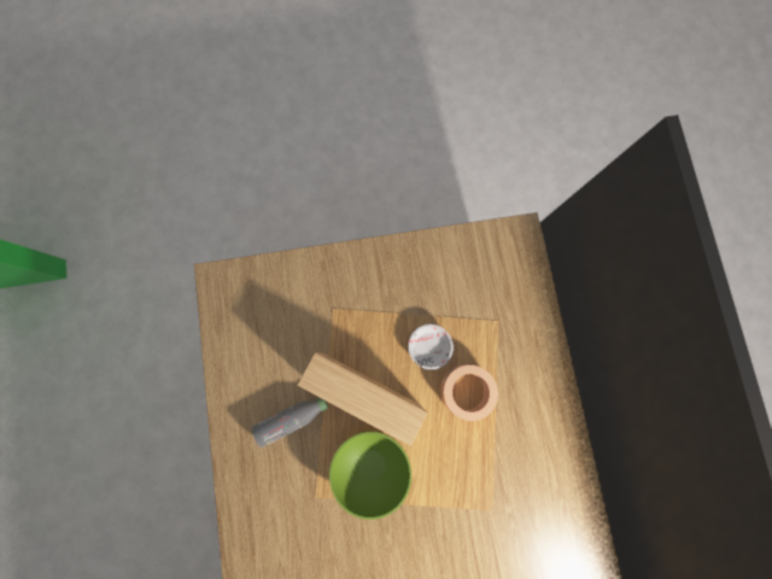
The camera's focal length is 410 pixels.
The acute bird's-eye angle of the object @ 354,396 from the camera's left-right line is 27 deg.
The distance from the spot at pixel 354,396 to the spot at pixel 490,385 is 27.8 cm.
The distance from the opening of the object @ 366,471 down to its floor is 7.3 cm.
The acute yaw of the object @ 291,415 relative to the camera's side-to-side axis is 27 deg.
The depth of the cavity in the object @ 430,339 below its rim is 2.3 cm.
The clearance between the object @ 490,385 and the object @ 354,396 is 4.6 cm.
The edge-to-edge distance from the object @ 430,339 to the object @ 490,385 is 2.0 cm.
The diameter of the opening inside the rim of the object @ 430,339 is 8.5 cm.
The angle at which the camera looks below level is 81 deg.
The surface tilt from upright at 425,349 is 90 deg.
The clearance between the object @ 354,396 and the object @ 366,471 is 0.9 cm.
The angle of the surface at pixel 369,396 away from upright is 90 deg.
